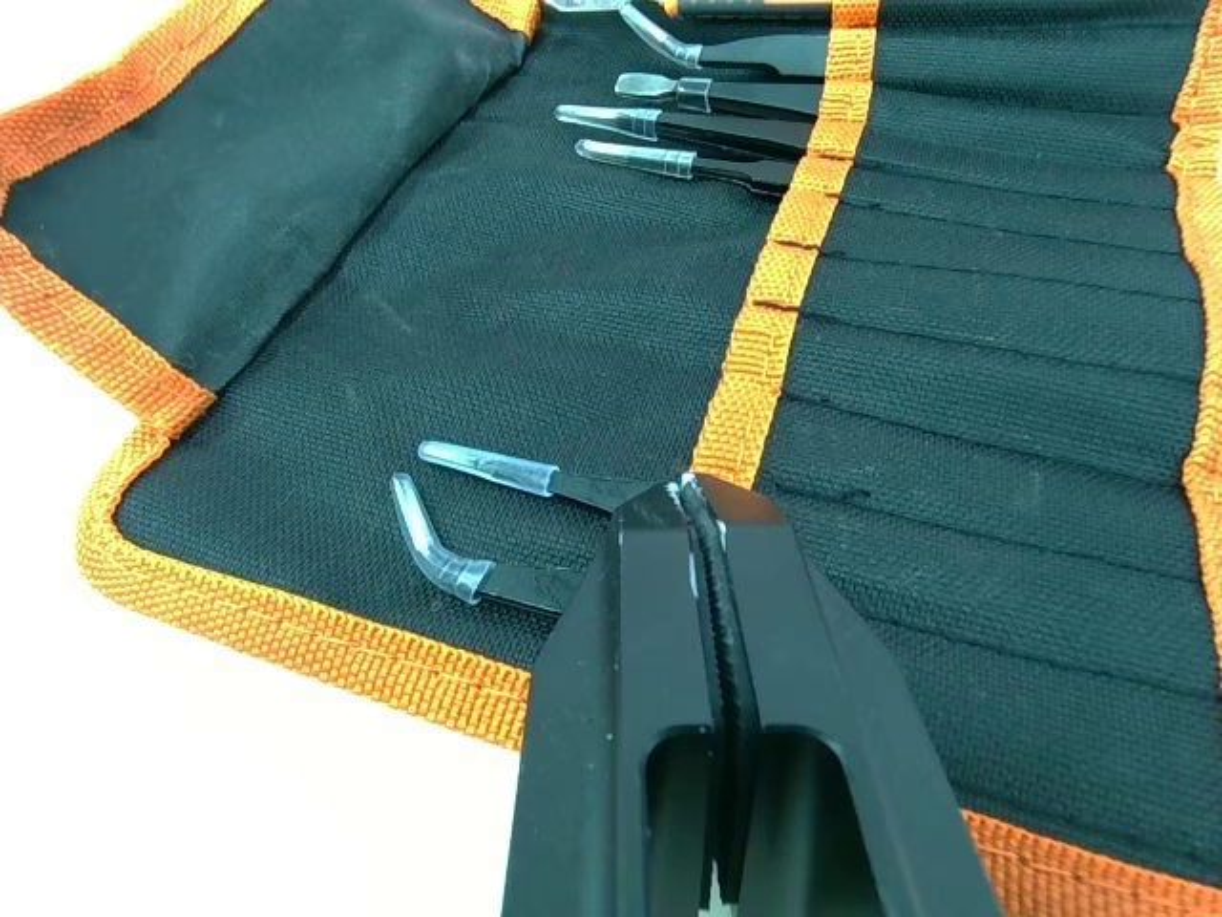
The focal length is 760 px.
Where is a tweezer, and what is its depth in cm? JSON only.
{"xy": [760, 100], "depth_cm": 16.4}
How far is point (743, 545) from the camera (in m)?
0.075
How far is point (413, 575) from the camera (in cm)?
10.8
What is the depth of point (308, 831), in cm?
9.1
